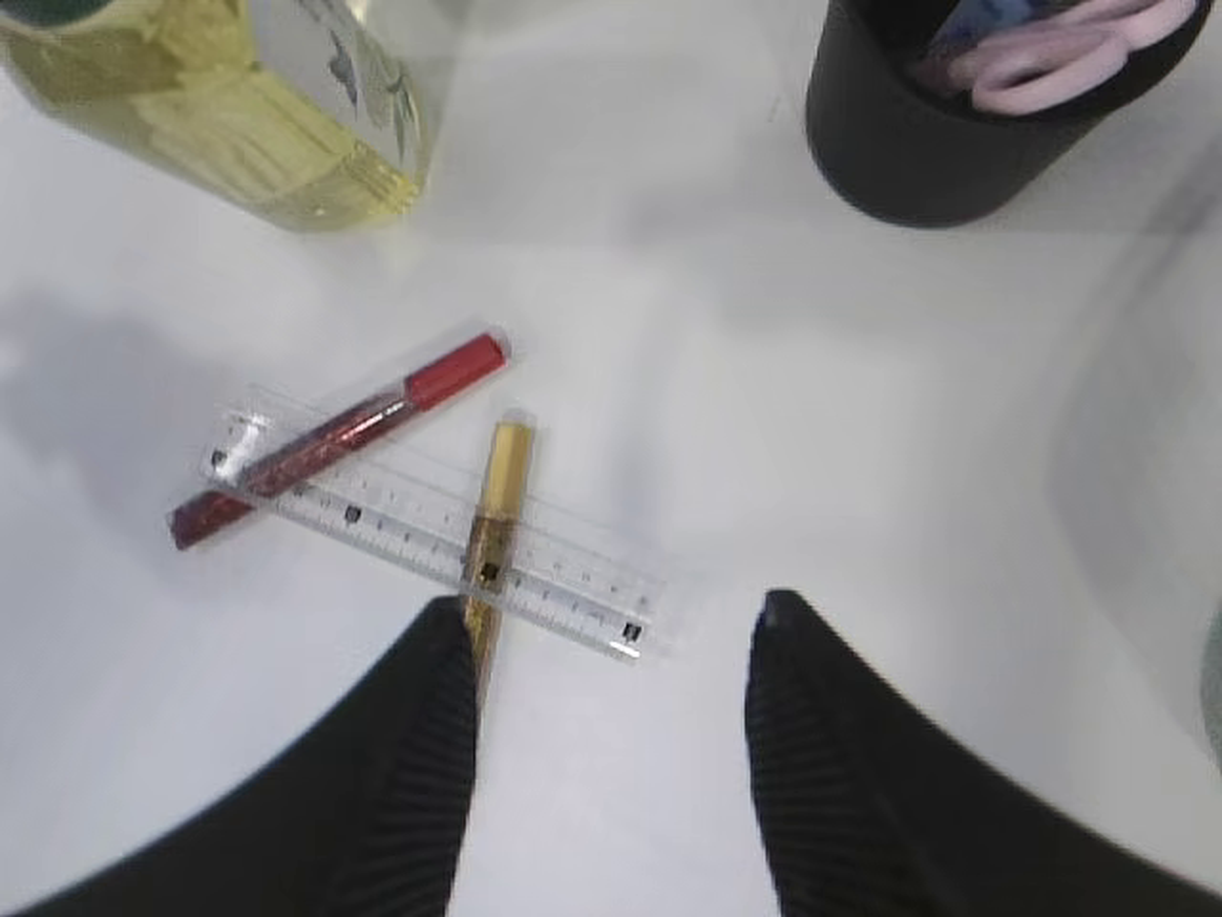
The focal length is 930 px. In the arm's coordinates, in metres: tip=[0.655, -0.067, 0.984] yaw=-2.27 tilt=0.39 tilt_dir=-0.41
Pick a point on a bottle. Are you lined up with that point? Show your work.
Bottle: pixel (270, 104)
Spot straight below the gripper: (661, 467)
Gap right in the picture ≈ -0.092 m
Gap up in the picture ≈ 0.097 m
Picture right, in the arm's axes = (cos(yaw), sin(yaw)) = (cos(-2.27), sin(-2.27)) = (-0.644, -0.765)
Picture up, in the arm's axes = (-sin(yaw), cos(yaw)) = (0.765, -0.644)
Move = gap right * picture right + gap up * picture up = -0.092 * (-0.644, -0.765) + 0.097 * (0.765, -0.644) = (0.133, 0.008) m
Goal = tip + move = (0.655, -0.067) + (0.133, 0.008) = (0.788, -0.059) m
Length of the move = sqrt(0.133^2 + 0.008^2) = 0.133 m
Lined up (within 0.02 m)? 0.133 >= 0.02, so no
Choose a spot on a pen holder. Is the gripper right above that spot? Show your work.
Pen holder: pixel (913, 157)
Spot straight below the gripper: (661, 467)
Gap right in the picture ≈ 0.068 m
Gap up in the picture ≈ 0.087 m
Picture right, in the arm's axes = (cos(yaw), sin(yaw)) = (cos(-2.27), sin(-2.27)) = (-0.644, -0.765)
Picture up, in the arm's axes = (-sin(yaw), cos(yaw)) = (0.765, -0.644)
Move = gap right * picture right + gap up * picture up = 0.068 * (-0.644, -0.765) + 0.087 * (0.765, -0.644) = (0.023, -0.108) m
Goal = tip + move = (0.655, -0.067) + (0.023, -0.108) = (0.678, -0.175) m
Length of the move = sqrt(0.023^2 + (-0.108)^2) = 0.110 m
Lined up (within 0.02 m)? 0.110 >= 0.02, so no
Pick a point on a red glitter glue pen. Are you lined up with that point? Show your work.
Red glitter glue pen: pixel (384, 411)
Spot straight below the gripper: (661, 467)
Gap right in the picture ≈ -0.093 m
Gap up in the picture ≈ 0.019 m
Picture right, in the arm's axes = (cos(yaw), sin(yaw)) = (cos(-2.27), sin(-2.27)) = (-0.644, -0.765)
Picture up, in the arm's axes = (-sin(yaw), cos(yaw)) = (0.765, -0.644)
Move = gap right * picture right + gap up * picture up = -0.093 * (-0.644, -0.765) + 0.019 * (0.765, -0.644) = (0.074, 0.059) m
Goal = tip + move = (0.655, -0.067) + (0.074, 0.059) = (0.729, -0.008) m
Length of the move = sqrt(0.074^2 + 0.059^2) = 0.095 m
Lined up (within 0.02 m)? 0.095 >= 0.02, so no
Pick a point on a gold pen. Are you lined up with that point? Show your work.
Gold pen: pixel (489, 545)
Spot straight below the gripper: (661, 467)
Gap right in the picture ≈ -0.056 m
Gap up in the picture ≈ -0.025 m
Picture right, in the arm's axes = (cos(yaw), sin(yaw)) = (cos(-2.27), sin(-2.27)) = (-0.644, -0.765)
Picture up, in the arm's axes = (-sin(yaw), cos(yaw)) = (0.765, -0.644)
Move = gap right * picture right + gap up * picture up = -0.056 * (-0.644, -0.765) + (-0.025) * (0.765, -0.644) = (0.017, 0.059) m
Goal = tip + move = (0.655, -0.067) + (0.017, 0.059) = (0.672, -0.008) m
Length of the move = sqrt(0.017^2 + 0.059^2) = 0.061 m
Lined up (within 0.02 m)? 0.061 >= 0.02, so no
